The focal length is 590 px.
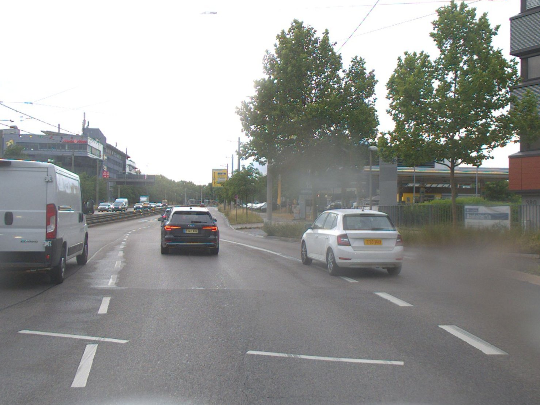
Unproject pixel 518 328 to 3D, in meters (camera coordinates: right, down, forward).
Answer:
(3.18, 1.53, 7.54)

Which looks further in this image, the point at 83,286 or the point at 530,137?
the point at 530,137

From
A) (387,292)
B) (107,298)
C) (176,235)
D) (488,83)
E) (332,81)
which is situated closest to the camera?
(107,298)

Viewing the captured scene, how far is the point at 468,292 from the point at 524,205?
17.1 meters

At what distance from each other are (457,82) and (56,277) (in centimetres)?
1529

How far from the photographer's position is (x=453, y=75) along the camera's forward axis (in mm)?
22118

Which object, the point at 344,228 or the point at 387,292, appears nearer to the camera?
the point at 387,292

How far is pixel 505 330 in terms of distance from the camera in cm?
748

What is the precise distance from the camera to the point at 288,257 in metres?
17.8

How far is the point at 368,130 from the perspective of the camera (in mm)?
27916

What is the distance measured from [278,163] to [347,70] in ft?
20.3

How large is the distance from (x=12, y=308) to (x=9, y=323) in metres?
1.49

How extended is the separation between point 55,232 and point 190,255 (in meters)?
7.40

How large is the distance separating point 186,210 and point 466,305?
9.67 metres

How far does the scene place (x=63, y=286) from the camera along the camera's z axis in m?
11.3

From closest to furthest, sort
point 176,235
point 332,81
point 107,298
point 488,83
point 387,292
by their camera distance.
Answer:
point 107,298
point 387,292
point 176,235
point 488,83
point 332,81

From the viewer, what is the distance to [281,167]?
33.1 meters

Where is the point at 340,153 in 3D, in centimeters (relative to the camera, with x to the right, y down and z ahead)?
(364, -244, 3061)

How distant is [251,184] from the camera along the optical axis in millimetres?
62009

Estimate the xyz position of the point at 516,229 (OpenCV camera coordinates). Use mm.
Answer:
(8927, 941, 21299)

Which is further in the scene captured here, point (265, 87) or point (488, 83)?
point (265, 87)

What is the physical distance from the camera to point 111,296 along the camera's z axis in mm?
10033

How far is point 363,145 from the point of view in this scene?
32.0 meters
